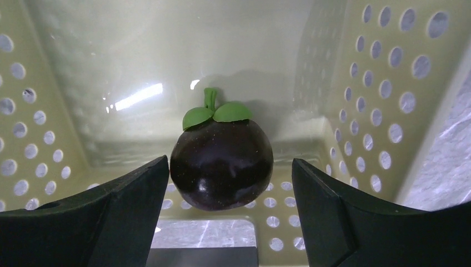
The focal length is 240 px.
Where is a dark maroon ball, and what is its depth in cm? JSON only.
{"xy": [221, 158], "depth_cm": 12.9}
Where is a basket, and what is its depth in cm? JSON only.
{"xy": [345, 69], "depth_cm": 15.1}
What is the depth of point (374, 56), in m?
0.12
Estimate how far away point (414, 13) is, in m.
0.10
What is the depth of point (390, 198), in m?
0.11
